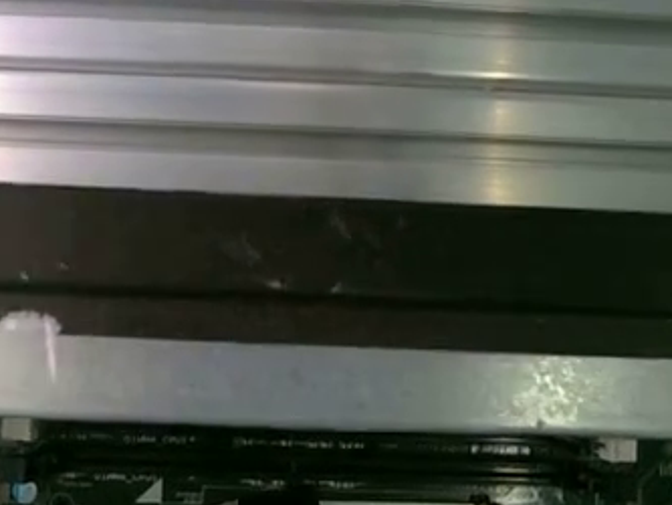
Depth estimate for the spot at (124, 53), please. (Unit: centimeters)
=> 23.3
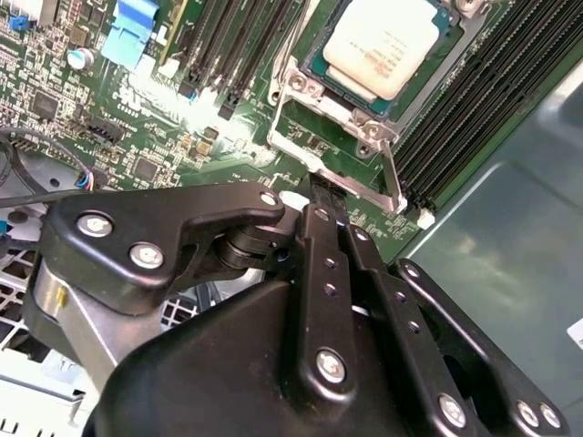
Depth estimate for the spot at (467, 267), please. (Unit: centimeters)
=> 18.4
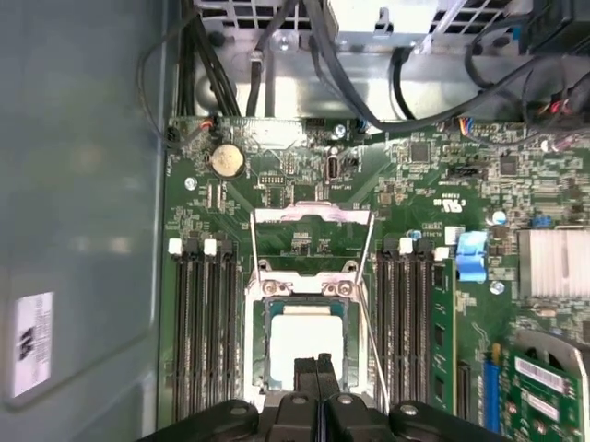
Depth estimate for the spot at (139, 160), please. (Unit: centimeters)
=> 20.0
